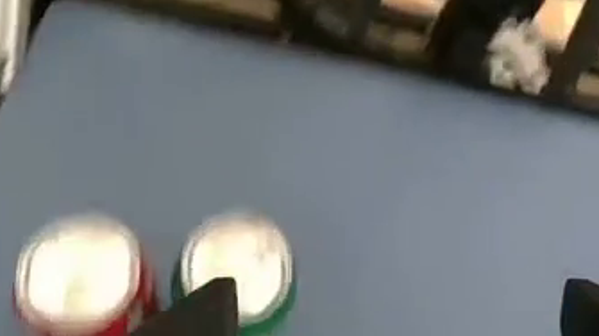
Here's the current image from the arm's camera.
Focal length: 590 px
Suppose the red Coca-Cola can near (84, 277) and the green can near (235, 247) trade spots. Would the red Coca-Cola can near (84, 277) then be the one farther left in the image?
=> no
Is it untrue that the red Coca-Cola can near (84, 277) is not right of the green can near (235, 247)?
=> no
